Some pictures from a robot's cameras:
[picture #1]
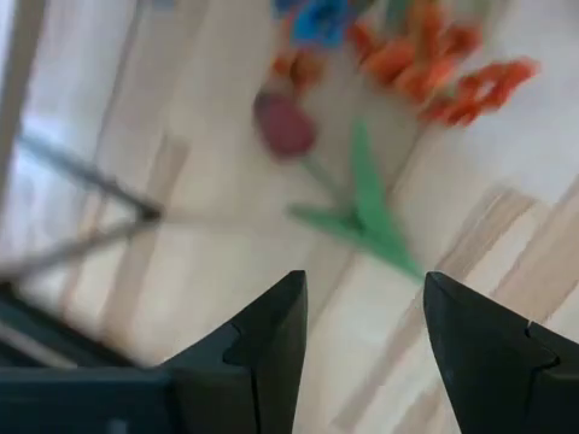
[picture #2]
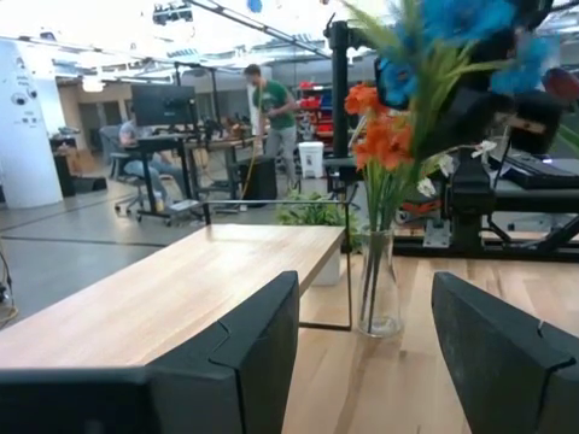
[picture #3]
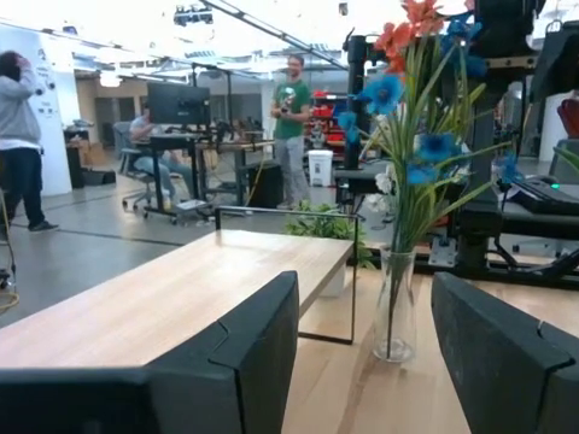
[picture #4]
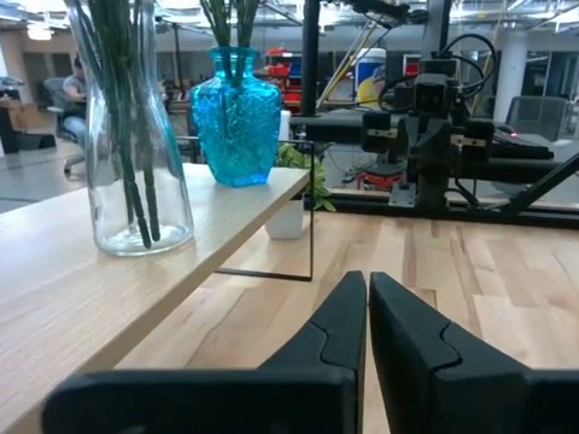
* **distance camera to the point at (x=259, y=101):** 382 mm
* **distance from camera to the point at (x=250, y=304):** 424 mm
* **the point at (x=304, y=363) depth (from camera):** 59 mm
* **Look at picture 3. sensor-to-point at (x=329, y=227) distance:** 618 mm
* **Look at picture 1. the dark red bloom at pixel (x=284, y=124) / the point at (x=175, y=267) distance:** 151 mm
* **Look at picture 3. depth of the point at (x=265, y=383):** 73 mm
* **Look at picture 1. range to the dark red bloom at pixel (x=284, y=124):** 246 mm
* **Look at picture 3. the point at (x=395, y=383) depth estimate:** 431 mm
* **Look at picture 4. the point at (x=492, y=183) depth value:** 670 mm
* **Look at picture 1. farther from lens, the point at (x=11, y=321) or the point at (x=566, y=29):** The point at (x=11, y=321)
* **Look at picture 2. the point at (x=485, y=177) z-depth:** 683 mm
